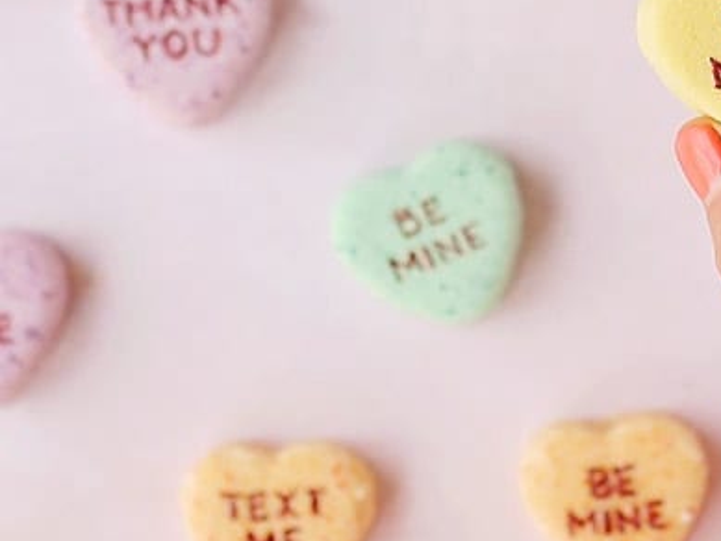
(1) How far is the pink heart bath bomb located at (182, 28) from me, looking through this camera? Roughly is fine.
Solution: 0.67 m
